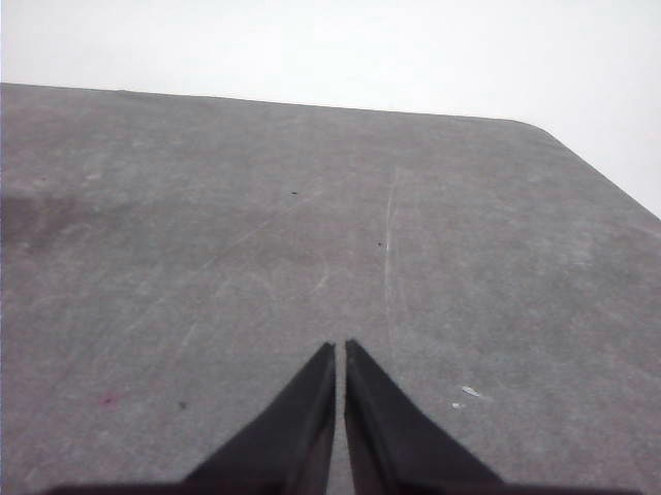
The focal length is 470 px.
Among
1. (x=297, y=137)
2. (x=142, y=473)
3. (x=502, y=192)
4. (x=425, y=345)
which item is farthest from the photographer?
(x=297, y=137)

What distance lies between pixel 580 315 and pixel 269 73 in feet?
1.693

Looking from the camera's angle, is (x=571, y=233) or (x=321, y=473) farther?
(x=571, y=233)

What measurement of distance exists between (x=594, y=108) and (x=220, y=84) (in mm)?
548

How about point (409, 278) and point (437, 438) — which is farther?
point (409, 278)

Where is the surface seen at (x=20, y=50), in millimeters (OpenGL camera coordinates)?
(-432, 266, -631)

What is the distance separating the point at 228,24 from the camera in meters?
0.625

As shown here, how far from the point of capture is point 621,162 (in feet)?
2.428

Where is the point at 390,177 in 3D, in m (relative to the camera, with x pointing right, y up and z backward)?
(0.056, 0.074, -0.505)

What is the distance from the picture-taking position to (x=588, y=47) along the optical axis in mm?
650

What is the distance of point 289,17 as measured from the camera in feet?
2.040

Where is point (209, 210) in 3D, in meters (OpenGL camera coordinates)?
(-0.114, 0.031, -0.408)

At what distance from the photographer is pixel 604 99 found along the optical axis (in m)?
0.688

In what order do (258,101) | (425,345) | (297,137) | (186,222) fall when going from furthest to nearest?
(258,101) → (297,137) → (186,222) → (425,345)

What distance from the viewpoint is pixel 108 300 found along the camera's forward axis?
0.983 feet

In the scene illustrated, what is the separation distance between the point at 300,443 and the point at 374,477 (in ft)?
0.046

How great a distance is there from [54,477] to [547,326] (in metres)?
0.296

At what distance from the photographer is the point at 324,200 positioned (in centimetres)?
44.5

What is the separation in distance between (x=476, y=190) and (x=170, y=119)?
0.380 meters

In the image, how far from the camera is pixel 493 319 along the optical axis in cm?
32.3

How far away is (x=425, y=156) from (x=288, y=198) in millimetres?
210

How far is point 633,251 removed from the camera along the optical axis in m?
0.424

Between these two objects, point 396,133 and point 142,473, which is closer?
point 142,473
